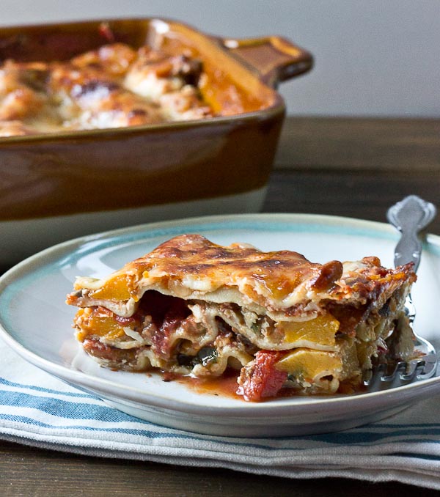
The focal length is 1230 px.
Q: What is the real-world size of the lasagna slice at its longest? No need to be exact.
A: 115 mm.
